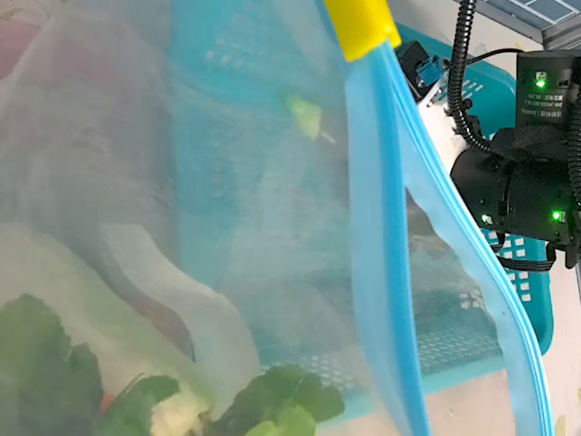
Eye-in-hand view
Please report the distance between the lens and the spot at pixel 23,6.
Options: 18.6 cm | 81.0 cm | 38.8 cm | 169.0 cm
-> 38.8 cm
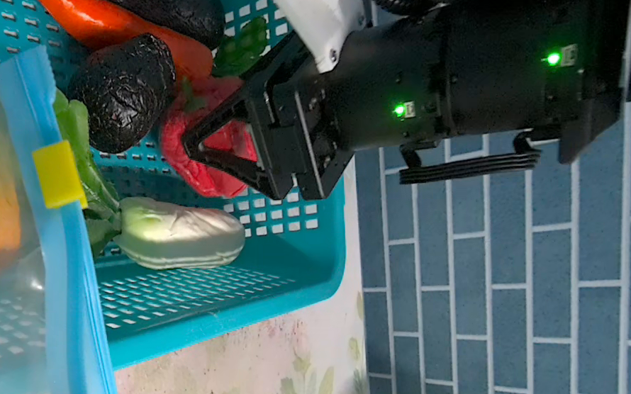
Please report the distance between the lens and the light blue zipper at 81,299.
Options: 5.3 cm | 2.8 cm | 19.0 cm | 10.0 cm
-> 10.0 cm
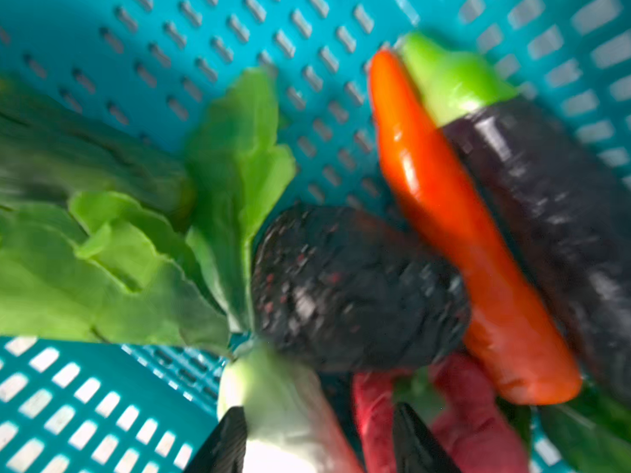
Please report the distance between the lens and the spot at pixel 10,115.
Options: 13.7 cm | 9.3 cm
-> 9.3 cm
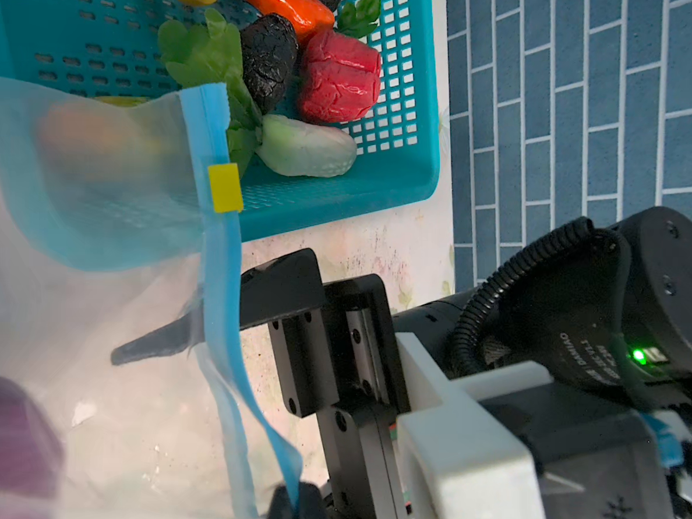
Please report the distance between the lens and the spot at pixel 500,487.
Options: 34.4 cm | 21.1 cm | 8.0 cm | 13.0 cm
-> 8.0 cm
